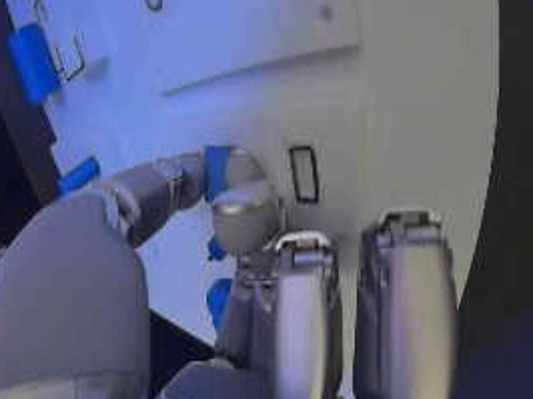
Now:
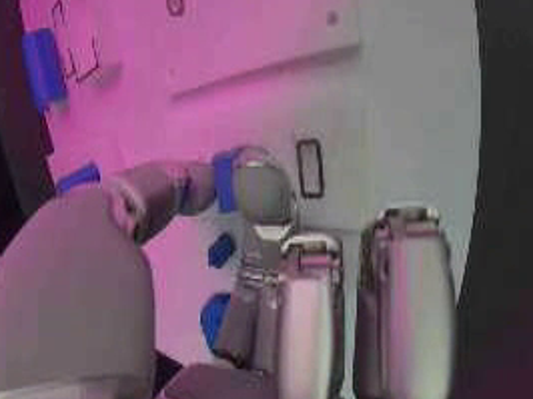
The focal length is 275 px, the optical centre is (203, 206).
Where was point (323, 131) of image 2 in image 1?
[320, 131]
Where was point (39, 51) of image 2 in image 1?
[27, 48]
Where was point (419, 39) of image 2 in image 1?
[428, 34]
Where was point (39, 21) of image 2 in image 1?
[23, 17]
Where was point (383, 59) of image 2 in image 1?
[386, 56]
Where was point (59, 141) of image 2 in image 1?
[60, 132]
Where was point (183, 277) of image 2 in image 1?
[185, 265]
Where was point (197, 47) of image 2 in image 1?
[181, 44]
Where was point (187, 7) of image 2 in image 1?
[166, 1]
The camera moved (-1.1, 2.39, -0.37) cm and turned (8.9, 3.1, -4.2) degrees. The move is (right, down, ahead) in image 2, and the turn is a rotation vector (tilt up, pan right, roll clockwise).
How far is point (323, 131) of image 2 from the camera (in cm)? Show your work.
Match in image 1: (320, 131)
Lens distortion: too large to triangulate
Depth ≈ 11.8 cm
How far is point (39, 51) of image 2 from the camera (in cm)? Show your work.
Match in image 1: (27, 48)
Lens distortion: too large to triangulate
Depth ≈ 22.6 cm
